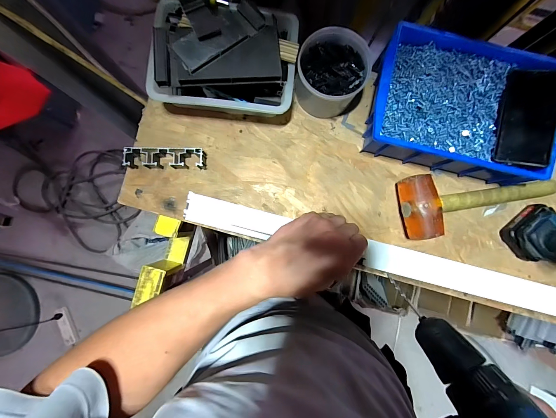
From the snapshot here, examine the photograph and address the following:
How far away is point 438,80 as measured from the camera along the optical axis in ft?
1.45

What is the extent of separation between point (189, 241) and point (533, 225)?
653mm

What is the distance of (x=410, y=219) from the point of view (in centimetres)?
44.7

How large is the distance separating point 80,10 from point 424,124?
5.169ft

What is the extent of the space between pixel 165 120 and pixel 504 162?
58.7 cm

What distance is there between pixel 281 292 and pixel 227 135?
32.8 cm

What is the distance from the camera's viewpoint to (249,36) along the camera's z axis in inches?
15.83

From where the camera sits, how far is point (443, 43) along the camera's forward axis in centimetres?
44.2

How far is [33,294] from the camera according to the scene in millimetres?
1358

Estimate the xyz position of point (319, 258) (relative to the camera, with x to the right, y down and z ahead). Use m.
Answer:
(0.043, 0.051, 0.269)

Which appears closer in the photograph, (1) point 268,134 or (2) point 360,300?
(1) point 268,134

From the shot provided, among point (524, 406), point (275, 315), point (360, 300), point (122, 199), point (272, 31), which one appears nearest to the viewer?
point (524, 406)

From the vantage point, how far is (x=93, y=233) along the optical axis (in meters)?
1.37

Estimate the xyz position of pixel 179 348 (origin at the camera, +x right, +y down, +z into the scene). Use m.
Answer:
(-0.100, 0.141, 0.265)

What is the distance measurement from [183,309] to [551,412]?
0.32 metres

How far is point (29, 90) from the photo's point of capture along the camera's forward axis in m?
0.81

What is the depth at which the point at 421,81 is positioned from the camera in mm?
437

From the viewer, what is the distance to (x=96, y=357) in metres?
0.24

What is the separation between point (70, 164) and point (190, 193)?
4.670 ft

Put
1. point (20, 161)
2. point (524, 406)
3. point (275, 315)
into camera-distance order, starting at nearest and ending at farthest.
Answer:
point (524, 406), point (275, 315), point (20, 161)

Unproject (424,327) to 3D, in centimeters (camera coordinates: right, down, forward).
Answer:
(13.6, 11.0, 24.3)

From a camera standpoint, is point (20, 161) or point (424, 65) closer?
point (424, 65)

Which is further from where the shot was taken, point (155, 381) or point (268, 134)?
point (268, 134)
